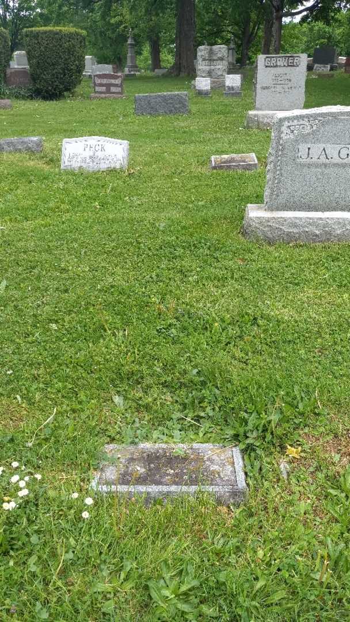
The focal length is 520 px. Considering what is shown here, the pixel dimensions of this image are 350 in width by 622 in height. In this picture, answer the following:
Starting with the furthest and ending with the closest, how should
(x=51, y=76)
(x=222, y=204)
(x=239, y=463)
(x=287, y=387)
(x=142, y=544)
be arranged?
(x=51, y=76), (x=222, y=204), (x=287, y=387), (x=239, y=463), (x=142, y=544)

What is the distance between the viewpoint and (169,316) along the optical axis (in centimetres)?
401

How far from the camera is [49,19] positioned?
44.4 metres

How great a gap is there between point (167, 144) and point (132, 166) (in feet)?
6.49

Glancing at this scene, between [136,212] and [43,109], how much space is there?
11.5m

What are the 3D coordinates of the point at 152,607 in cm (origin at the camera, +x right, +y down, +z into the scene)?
(-9, 115, 202)

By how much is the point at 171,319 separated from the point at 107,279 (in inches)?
34.9

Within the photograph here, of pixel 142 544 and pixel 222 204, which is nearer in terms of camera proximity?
pixel 142 544

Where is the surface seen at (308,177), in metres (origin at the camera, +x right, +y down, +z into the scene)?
(1.32, -1.32, 5.16)

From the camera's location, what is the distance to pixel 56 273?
4668 mm

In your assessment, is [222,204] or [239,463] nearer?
[239,463]

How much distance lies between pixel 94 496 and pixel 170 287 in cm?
226

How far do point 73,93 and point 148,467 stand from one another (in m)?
19.9

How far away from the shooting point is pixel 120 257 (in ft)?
16.4

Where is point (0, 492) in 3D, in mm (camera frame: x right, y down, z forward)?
(-834, 864, 2488)

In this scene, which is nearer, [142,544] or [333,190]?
[142,544]

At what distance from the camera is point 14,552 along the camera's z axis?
223 cm

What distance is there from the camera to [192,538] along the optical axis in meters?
2.31

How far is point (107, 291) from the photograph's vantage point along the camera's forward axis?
4.38 meters

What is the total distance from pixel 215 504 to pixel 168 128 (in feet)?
35.2

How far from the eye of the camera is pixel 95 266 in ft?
15.8

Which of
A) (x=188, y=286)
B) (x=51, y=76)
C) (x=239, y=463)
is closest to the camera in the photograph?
(x=239, y=463)

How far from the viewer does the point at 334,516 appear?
2.42m
